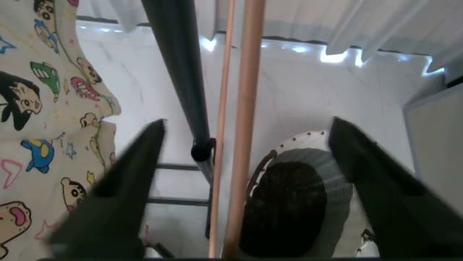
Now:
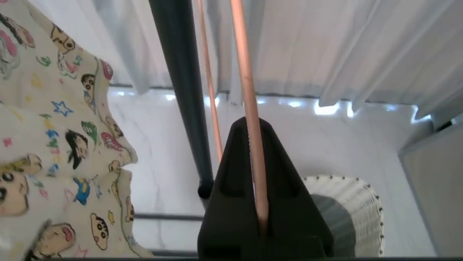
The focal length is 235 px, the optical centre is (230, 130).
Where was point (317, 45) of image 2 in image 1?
out of view
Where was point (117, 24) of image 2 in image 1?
out of view
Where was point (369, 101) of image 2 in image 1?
[381, 49]
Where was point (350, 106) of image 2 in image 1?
[360, 55]
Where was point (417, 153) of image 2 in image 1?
[423, 109]
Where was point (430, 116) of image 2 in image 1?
[443, 69]
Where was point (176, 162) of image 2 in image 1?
[169, 109]
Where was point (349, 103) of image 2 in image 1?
[359, 51]
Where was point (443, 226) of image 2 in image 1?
[434, 181]
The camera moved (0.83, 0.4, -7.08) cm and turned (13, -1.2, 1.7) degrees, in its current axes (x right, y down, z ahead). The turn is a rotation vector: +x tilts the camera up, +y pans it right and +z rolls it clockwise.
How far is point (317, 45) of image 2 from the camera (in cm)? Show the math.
Match in image 1: out of view, so can't triangulate
Estimated depth ≈ 106.3 cm
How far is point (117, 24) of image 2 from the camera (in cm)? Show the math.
Match in image 1: out of view, so can't triangulate
Estimated depth ≈ 101.7 cm
